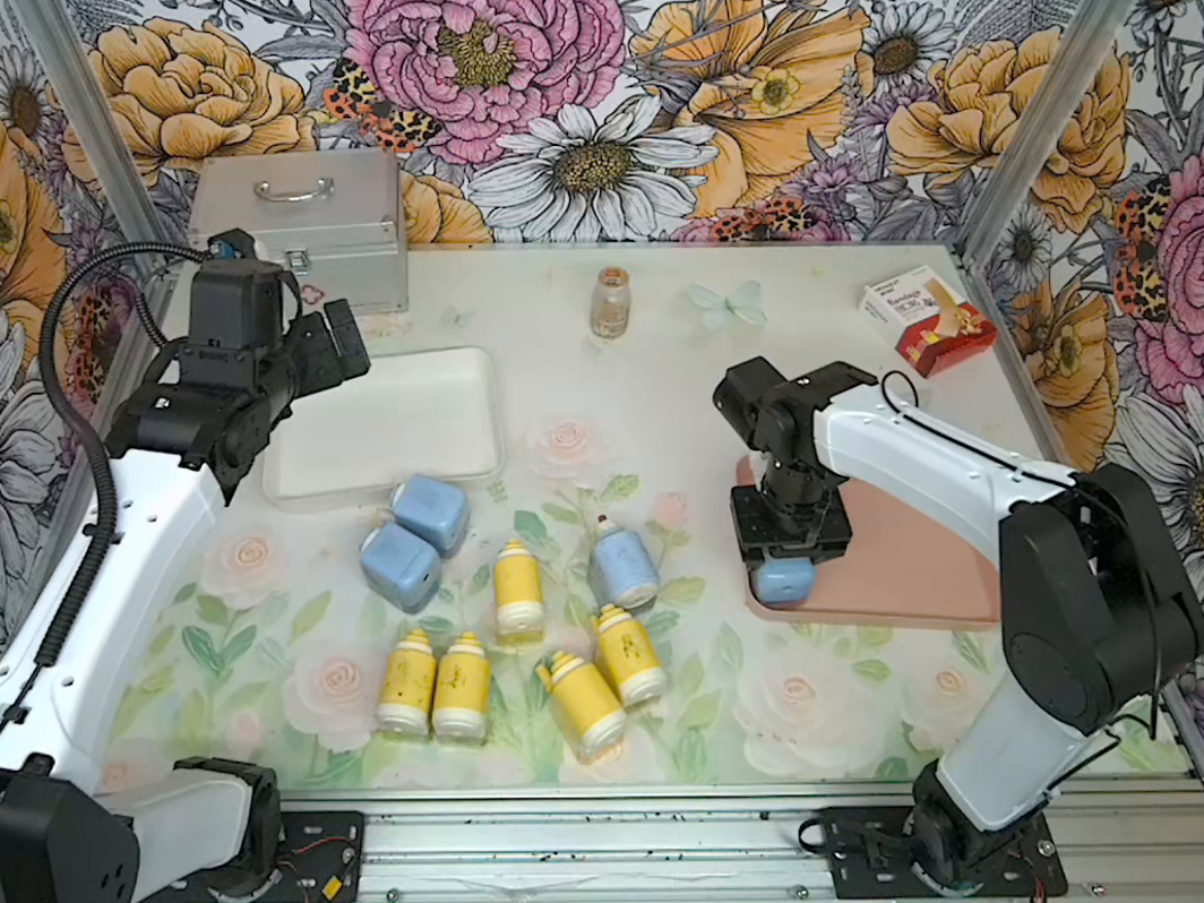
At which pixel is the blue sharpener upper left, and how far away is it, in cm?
(435, 514), 89.1 cm
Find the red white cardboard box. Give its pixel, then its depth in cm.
(927, 324), 109.7 cm
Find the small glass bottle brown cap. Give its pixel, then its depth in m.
(610, 306), 1.130 m
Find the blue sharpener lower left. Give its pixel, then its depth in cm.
(404, 570), 84.8 cm
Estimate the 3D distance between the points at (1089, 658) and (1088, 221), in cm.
73.9
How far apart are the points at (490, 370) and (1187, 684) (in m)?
0.811
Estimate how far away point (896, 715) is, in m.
0.833
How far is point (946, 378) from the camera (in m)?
1.092
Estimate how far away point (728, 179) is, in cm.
119.1
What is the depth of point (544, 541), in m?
0.953
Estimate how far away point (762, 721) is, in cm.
83.3
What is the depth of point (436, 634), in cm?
88.8
